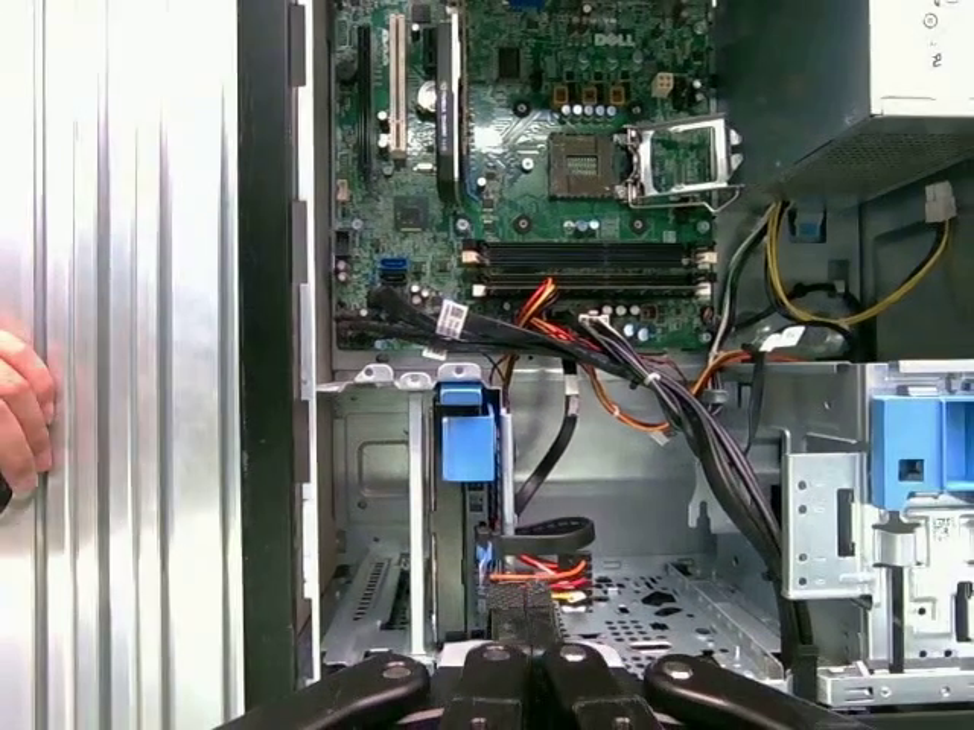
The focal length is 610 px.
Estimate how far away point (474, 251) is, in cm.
37.1
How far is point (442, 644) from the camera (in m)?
0.248
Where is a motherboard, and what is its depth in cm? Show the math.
Pixel: (525, 140)
Edges: (336, 173), (727, 176)
Span in the image = sqrt((727 - 336)^2 + (176 - 173)^2) = 391 px
Actual span ≈ 24.4 cm
Distance from the camera = focal length * actual span / span in the image = 610 * 24.4 / 391 = 38.1 cm
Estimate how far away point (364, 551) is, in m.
0.395
